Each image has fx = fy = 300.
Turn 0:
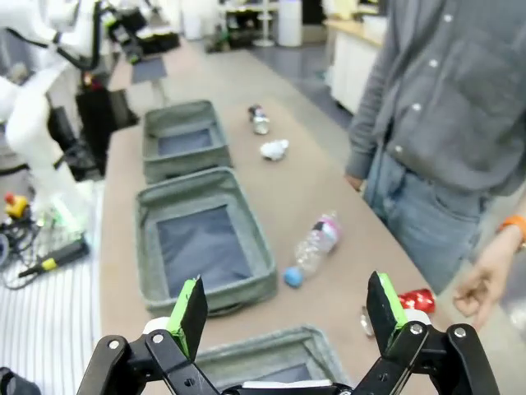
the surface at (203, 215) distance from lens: 2.1 feet
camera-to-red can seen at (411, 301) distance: 1.4 feet
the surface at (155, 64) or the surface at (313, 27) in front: the surface at (155, 64)
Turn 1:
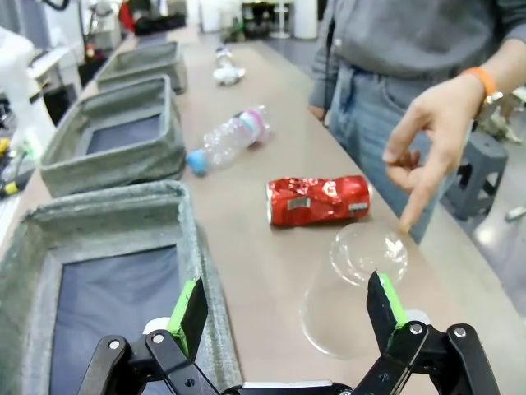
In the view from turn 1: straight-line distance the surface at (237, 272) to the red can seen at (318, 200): 0.4 feet
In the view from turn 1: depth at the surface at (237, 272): 1.1 feet
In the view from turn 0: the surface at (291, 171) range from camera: 2.5 feet
